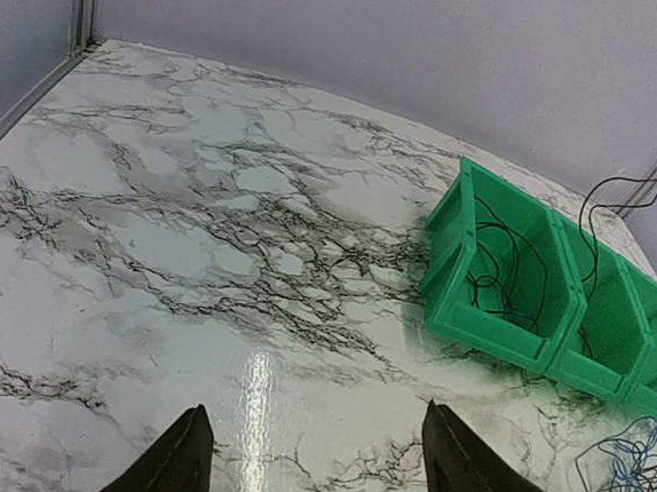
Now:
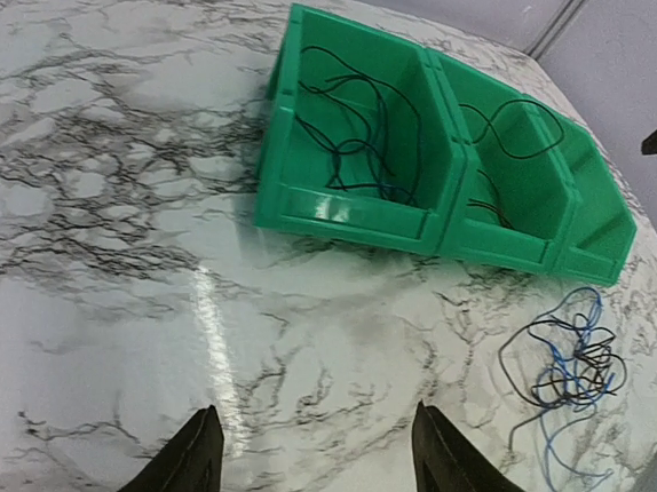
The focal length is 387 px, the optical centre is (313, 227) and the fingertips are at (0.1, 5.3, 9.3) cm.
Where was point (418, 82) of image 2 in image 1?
[545, 237]
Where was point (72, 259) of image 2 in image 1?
[274, 320]
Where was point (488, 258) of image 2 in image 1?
[579, 382]
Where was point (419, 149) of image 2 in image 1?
[544, 290]
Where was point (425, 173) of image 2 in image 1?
[545, 309]
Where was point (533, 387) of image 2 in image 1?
out of view
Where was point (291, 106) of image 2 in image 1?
[471, 245]
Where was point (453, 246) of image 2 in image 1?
[557, 369]
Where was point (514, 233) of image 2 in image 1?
[600, 366]
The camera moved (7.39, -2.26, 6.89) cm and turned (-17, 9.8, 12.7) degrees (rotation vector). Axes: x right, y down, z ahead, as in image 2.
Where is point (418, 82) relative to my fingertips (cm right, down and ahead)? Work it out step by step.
In image 1: (545, 237)
Lens distortion: too large to triangulate
Depth: about 28.5 cm
Right of the camera: about 8.3 cm
Down from the camera: about -11.5 cm
Offset = (right, down, depth) - fingertips = (8.3, -11.5, 28.5) - (0.1, 5.3, 9.3) = (8.2, -16.8, 19.2) cm
Between the fingers? no
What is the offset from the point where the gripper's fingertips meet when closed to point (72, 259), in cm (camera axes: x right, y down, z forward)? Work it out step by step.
In image 1: (274, 320)
Lens distortion: too large to triangulate
Depth: about 19.4 cm
Right of the camera: about -14.0 cm
Down from the camera: about 1.8 cm
Offset = (right, down, depth) - fingertips = (-14.0, 1.8, 19.4) - (0.1, 5.3, 9.3) = (-14.1, -3.5, 10.1) cm
Between the fingers? no
